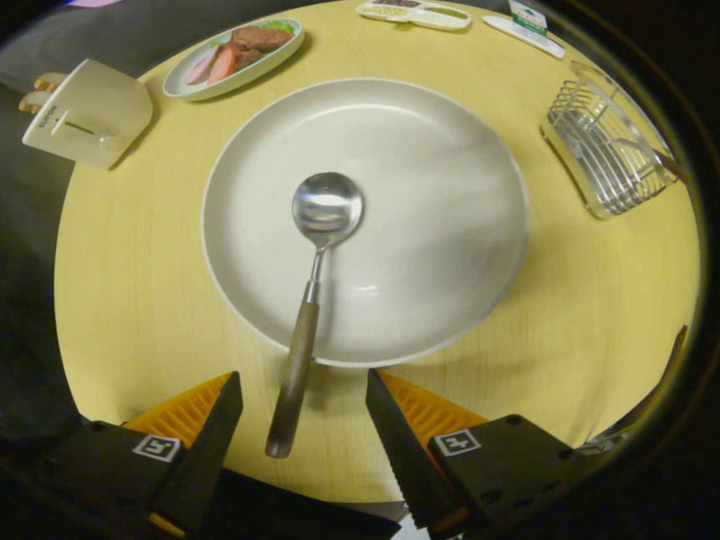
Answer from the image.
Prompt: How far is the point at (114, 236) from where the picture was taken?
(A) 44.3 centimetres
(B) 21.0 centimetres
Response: B

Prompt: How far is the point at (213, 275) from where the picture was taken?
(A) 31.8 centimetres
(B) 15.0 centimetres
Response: B

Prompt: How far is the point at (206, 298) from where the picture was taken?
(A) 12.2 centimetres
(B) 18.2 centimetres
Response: B

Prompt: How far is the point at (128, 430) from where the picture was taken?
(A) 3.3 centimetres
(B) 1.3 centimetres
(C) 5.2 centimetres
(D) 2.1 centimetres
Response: C

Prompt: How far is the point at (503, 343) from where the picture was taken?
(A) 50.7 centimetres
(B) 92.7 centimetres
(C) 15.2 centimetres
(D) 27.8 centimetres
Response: C

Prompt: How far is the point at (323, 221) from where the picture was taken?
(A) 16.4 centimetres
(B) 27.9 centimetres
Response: A

